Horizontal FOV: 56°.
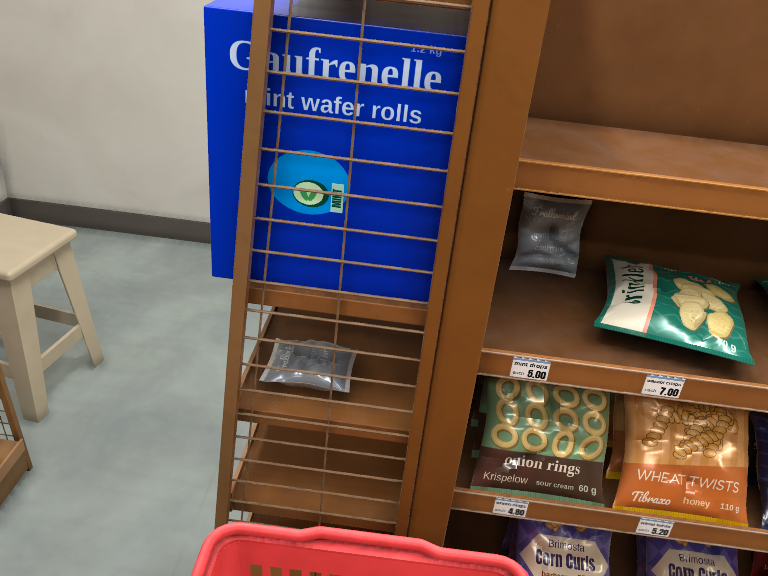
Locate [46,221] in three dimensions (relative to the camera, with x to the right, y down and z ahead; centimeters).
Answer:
(-136.3, -26.9, 293.6)

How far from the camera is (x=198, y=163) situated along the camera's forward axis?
276.0cm

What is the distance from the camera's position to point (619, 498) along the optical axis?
0.97 metres

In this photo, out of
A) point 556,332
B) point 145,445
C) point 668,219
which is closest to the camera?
point 556,332

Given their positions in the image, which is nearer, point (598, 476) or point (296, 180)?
point (296, 180)

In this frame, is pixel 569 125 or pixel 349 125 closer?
pixel 349 125

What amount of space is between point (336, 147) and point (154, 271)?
2.12 meters

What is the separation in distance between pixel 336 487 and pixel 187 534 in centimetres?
83.4

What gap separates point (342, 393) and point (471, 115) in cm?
42.0

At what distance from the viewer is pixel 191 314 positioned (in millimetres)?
2471

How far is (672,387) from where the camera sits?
2.794ft

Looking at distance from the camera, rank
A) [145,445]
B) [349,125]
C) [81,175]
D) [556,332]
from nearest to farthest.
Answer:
1. [349,125]
2. [556,332]
3. [145,445]
4. [81,175]

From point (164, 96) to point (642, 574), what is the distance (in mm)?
2230

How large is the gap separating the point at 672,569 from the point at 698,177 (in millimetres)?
636

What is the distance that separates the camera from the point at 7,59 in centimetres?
262.8

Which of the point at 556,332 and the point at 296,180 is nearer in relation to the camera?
the point at 296,180

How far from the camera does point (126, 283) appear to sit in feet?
8.54

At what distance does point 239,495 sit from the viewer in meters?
0.98

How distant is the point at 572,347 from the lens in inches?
35.19

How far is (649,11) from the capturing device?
2.945 feet

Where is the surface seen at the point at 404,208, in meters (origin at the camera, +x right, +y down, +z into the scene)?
(0.021, -0.083, 0.754)

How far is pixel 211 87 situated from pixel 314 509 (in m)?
0.56

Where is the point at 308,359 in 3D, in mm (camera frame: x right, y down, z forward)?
(-98, 93, 945)
